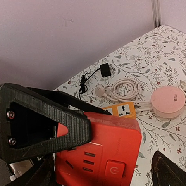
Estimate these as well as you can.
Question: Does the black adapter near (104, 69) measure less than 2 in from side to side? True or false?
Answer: True.

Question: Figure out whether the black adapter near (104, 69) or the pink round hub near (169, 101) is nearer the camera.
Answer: pink round hub

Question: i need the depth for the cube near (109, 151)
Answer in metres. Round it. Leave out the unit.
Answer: 0.08

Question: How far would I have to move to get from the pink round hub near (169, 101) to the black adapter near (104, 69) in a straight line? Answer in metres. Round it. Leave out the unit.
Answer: 0.26

